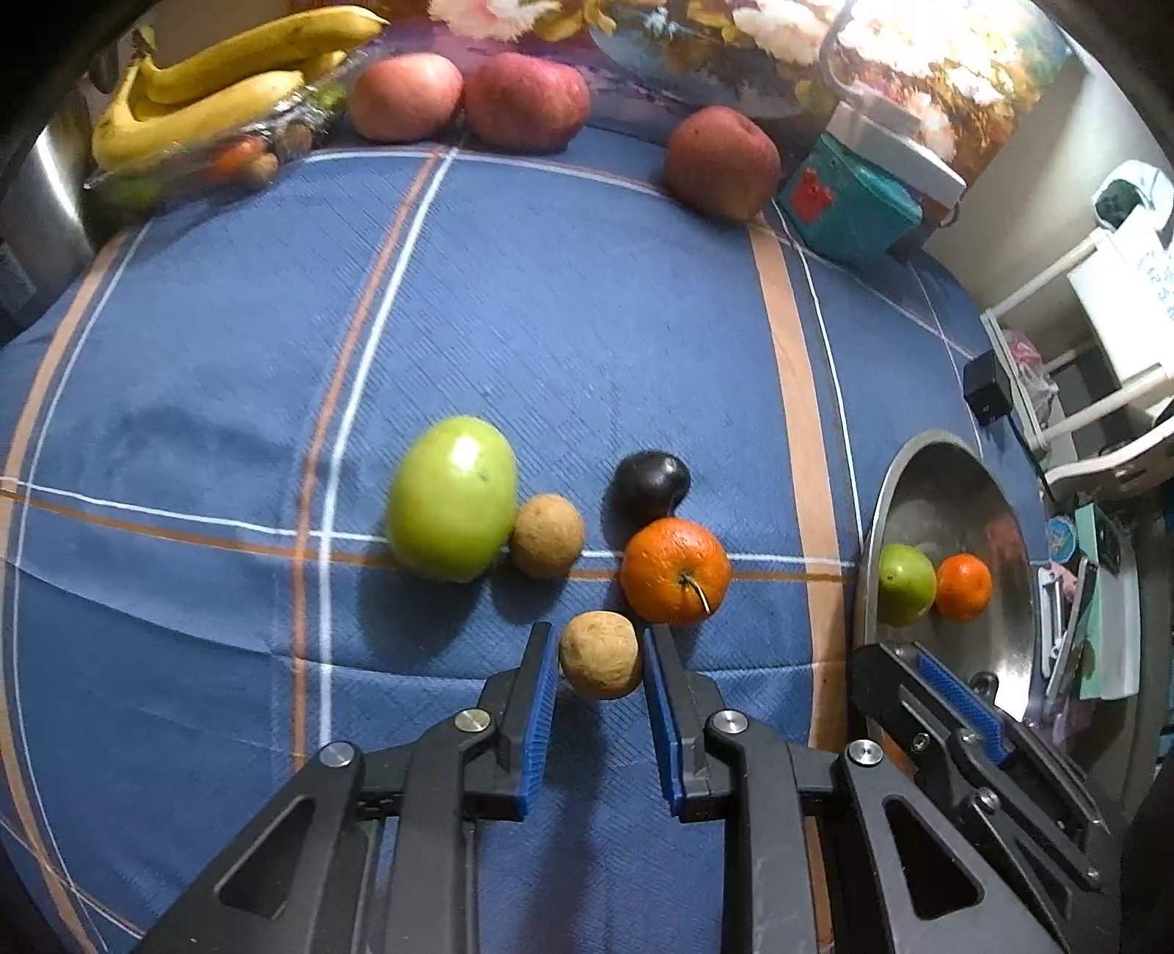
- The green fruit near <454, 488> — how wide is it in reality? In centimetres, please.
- 3.7 centimetres
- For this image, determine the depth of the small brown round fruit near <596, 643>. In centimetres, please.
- 11.5 centimetres
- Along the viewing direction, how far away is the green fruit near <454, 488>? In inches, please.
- 4.6 inches
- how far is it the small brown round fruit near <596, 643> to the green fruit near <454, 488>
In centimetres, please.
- 5.6 centimetres
